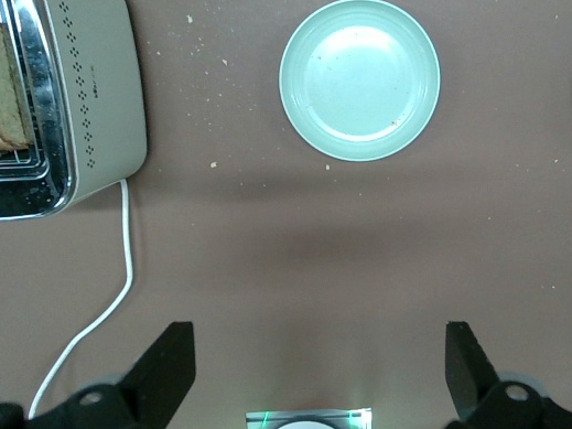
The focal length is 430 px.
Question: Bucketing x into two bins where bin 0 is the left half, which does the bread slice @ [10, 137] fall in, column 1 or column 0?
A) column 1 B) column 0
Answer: B

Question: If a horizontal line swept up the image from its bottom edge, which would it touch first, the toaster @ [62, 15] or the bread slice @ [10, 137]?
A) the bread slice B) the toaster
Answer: A

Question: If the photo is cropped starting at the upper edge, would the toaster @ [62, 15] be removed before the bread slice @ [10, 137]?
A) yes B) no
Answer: A

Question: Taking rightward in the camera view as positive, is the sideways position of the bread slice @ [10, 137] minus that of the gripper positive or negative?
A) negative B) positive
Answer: A

